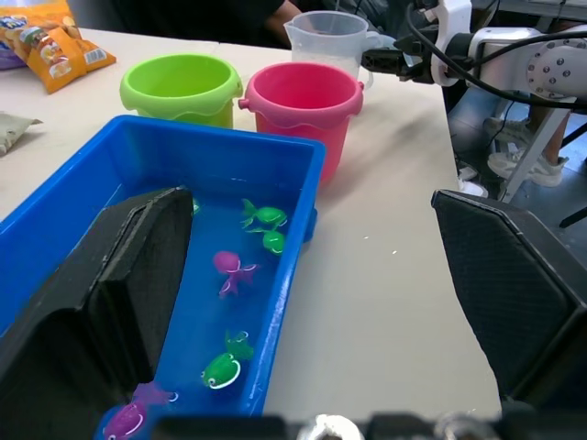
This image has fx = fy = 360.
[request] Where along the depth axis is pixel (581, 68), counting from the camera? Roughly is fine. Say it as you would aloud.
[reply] thirteen inches
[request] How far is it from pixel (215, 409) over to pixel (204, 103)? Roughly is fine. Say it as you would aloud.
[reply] ten inches
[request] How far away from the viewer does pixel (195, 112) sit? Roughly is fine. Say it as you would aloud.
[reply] thirteen inches
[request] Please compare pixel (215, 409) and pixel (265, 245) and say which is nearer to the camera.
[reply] pixel (215, 409)
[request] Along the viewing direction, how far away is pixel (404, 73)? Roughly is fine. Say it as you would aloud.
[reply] eighteen inches
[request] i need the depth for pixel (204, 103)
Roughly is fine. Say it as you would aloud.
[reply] thirteen inches
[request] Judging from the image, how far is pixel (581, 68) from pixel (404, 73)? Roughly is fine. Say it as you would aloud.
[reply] seven inches
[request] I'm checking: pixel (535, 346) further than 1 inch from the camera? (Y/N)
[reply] Y
